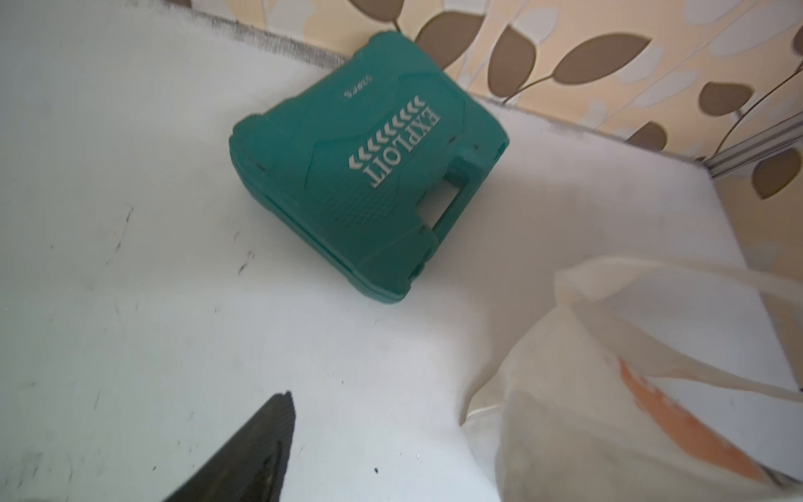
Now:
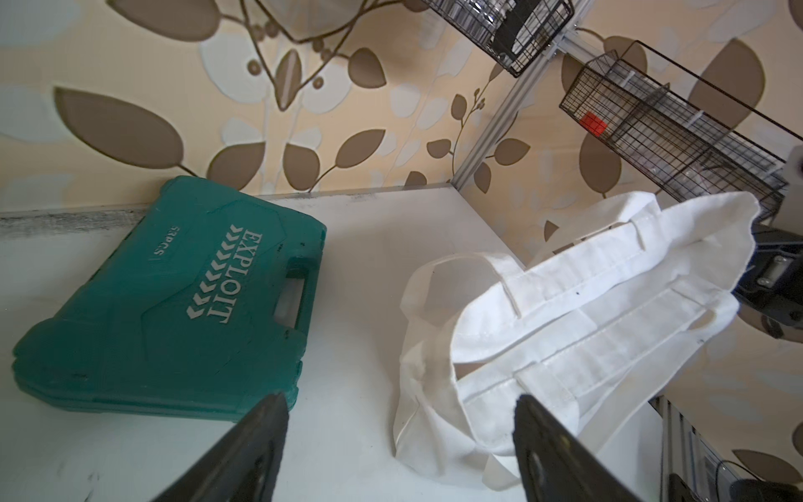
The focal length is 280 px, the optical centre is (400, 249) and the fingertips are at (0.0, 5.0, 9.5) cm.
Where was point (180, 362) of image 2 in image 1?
[327, 199]
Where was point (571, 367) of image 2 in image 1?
out of view
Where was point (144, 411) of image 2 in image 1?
[293, 227]
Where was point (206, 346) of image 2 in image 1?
[351, 199]
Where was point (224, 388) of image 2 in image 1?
[350, 243]
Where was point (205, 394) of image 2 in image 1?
[334, 239]
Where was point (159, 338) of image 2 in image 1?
[320, 170]
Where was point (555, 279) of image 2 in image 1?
out of view
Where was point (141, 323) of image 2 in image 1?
[313, 151]
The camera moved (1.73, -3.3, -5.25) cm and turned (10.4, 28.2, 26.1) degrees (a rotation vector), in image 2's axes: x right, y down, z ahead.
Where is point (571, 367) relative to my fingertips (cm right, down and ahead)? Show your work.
In image 1: out of view, so can't triangulate
Depth by eye: about 23.8 cm
Right of the camera: about 14.5 cm
Down from the camera: about 9.4 cm
Offset = (right, down, depth) - fingertips = (14.5, 9.4, 23.8) - (0.0, 5.0, 9.5) = (14.5, 4.4, 14.3) cm
Between the fingers? no
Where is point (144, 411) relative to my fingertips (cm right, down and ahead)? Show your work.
In image 1: (293, 227)
Lens distortion: small
With the camera's turn undone = (293, 227) rotated by (-10.4, -28.2, -26.1) degrees = (93, 392)
Disparity in x = 93 - 144 = -51 px
Pixels from centre = 93 - 400 = -307 px
Depth = (focal length * move right - pixels from centre * move ahead) / disparity = (280 * 1.73 - (-307) * (-5.25)) / (-51) = (484.4 - 1611.75) / (-51) = -1127.35 / (-51) = 22.1 cm
Right of the camera: about -20.2 cm
Down from the camera: about 11.9 cm
Offset = (right, down, depth) - fingertips = (-20.2, 11.9, 22.1) - (0.0, 5.0, 9.5) = (-20.2, 6.9, 12.6) cm
Between the fingers? no
